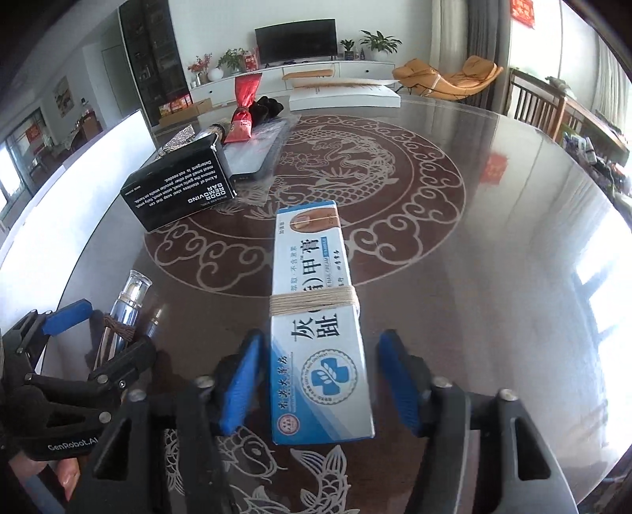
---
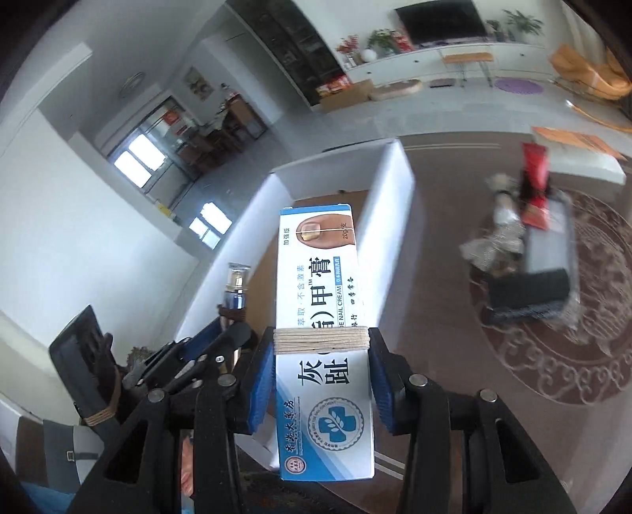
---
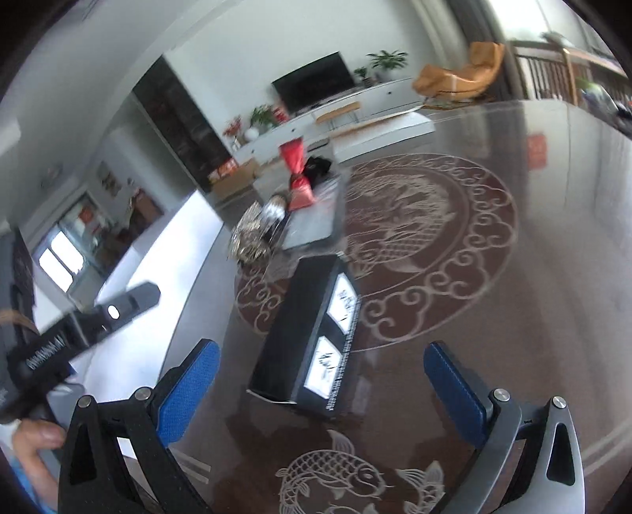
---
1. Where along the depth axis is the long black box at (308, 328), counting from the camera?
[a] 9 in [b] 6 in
[b] 6 in
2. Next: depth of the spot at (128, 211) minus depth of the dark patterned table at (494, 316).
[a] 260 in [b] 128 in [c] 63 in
[b] 128 in
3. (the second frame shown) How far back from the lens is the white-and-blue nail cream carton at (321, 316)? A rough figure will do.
4 in.
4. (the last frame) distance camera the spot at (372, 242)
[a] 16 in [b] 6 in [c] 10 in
[c] 10 in
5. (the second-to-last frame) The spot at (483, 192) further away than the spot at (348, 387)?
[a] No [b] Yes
[b] Yes
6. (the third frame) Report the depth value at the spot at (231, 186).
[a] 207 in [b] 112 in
[b] 112 in
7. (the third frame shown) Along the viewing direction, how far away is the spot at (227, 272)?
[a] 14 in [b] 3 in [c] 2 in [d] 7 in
[a] 14 in
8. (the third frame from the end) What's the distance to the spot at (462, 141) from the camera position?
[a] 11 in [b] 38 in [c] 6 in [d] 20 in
[a] 11 in
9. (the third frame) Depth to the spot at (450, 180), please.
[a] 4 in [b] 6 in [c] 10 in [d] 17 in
[c] 10 in
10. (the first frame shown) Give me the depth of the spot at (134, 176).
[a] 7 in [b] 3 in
[a] 7 in
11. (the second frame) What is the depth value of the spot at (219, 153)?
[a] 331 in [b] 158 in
[b] 158 in
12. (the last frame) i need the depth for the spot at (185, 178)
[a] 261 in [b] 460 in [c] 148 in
[c] 148 in
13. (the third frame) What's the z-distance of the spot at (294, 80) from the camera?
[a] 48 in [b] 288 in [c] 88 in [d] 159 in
[c] 88 in
